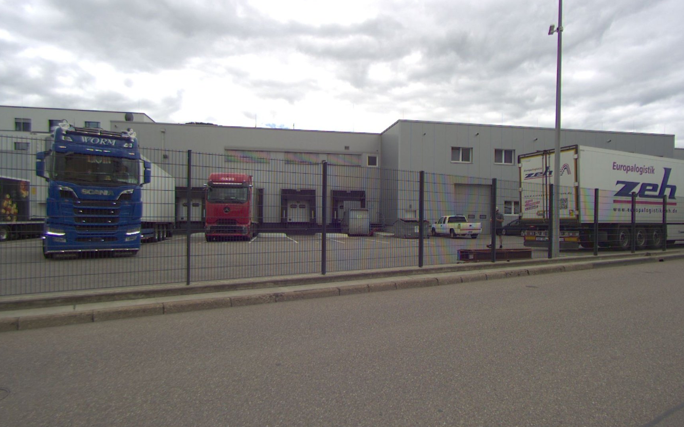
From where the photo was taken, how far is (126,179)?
38.5ft

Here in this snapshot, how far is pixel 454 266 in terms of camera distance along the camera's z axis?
9.27 metres

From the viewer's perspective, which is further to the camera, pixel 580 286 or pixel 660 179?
pixel 660 179

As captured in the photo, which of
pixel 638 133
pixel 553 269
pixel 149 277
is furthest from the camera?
pixel 638 133

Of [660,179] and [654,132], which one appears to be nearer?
[660,179]

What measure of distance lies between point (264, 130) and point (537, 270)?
32476 millimetres

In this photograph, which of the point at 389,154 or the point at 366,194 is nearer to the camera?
the point at 389,154

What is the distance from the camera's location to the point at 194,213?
3749 centimetres

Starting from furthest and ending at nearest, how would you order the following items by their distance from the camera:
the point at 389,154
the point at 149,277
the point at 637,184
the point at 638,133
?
the point at 638,133, the point at 389,154, the point at 637,184, the point at 149,277

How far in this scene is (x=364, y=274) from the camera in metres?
7.89

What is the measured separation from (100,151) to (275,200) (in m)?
27.4

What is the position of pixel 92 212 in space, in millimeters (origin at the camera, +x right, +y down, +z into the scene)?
(-7171, -36, 11086)

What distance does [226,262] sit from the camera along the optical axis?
31.4 feet

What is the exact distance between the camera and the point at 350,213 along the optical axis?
35.4 m

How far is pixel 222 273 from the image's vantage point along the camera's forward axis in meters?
7.84

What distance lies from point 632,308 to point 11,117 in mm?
80260

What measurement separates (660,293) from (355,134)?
34.3 metres

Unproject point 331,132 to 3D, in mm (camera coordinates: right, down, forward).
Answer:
(-1129, -7929, 39823)

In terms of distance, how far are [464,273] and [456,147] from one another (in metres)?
29.4

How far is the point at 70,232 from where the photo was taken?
10.8 meters

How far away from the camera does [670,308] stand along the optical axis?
6371 millimetres

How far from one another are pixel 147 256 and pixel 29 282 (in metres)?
4.43

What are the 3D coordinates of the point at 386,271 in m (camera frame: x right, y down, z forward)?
(0.92, 1.16, 8.20)
